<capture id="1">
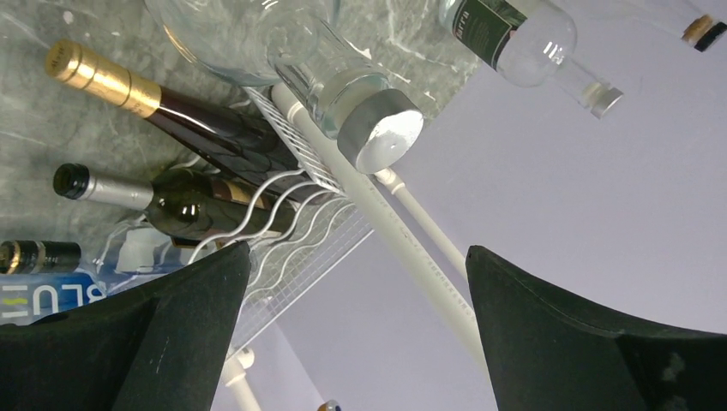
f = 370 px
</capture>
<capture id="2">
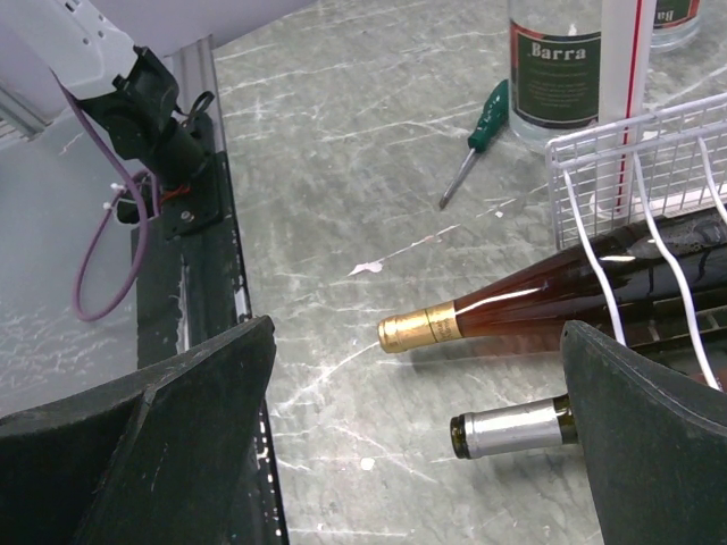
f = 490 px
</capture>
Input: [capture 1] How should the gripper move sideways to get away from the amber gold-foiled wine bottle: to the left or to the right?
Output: Right.
